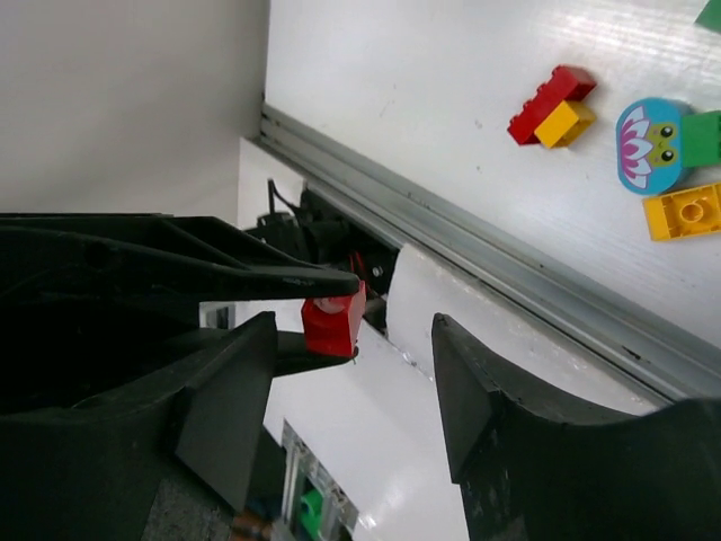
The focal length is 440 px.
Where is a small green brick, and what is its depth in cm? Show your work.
Pixel: (700, 129)
Edge pixels: (700, 114), (700, 166)
Size in the image = 166 - 114 = 52 px
True size ≈ 3.1 cm
Depth = focal length × true size / size in the image = 440 × 3.1 / 52 = 26.2 cm
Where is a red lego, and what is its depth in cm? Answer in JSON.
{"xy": [571, 83], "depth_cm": 31.8}
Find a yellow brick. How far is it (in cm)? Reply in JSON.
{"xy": [571, 117], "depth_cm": 32.3}
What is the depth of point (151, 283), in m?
0.13
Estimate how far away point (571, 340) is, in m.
0.40
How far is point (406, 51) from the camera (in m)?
0.46
